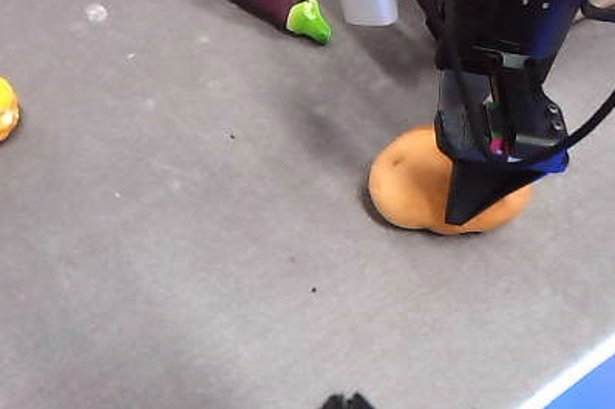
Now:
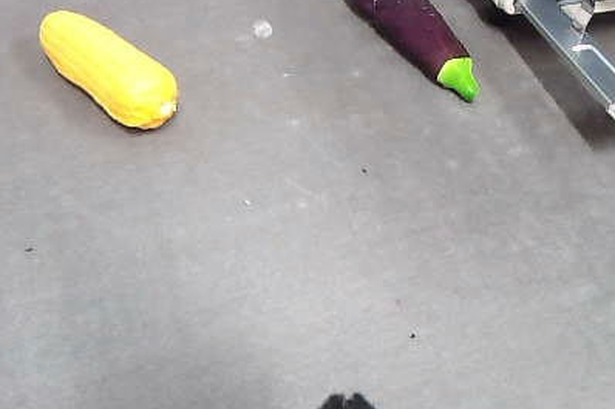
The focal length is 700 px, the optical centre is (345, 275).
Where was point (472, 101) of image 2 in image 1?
[326, 42]
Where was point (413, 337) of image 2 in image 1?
[314, 291]
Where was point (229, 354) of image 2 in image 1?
[131, 352]
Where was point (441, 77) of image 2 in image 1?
[290, 25]
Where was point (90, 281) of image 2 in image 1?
out of view
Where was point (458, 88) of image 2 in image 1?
[310, 33]
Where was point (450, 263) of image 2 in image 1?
[336, 209]
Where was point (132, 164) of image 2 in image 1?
out of view
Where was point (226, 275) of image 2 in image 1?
[111, 274]
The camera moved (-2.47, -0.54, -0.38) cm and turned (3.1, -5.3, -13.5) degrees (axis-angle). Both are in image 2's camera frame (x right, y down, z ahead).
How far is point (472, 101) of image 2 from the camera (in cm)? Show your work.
Same point in image 1: (326, 42)
Lens distortion: small
Corrected for the turn = (326, 42) rotated by (-3.1, 5.3, 13.5) degrees = (440, 91)
Disparity in x = 440 - 472 = -32 px
Pixels from centre = 440 - 345 = 95 px
Depth = (focal length · move right - pixels from centre · move ahead) / disparity = (700 · (-2.47) - 95 · (-0.38)) / (-32) = (-1729 - (-36.1)) / (-32) = -1692.9 / (-32) = 52.9 cm
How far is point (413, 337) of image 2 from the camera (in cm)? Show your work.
Same point in image 1: (314, 291)
Lens distortion: small
Corrected for the turn = (314, 291) rotated by (-3.1, 5.3, 13.5) degrees = (371, 329)
Disparity in x = 371 - 413 = -42 px
Pixels from centre = 371 - 345 = 26 px
Depth = (focal length · move right - pixels from centre · move ahead) / disparity = (700 · (-2.47) - 26 · (-0.38)) / (-42) = (-1729 - (-9.88)) / (-42) = -1719.12 / (-42) = 40.9 cm
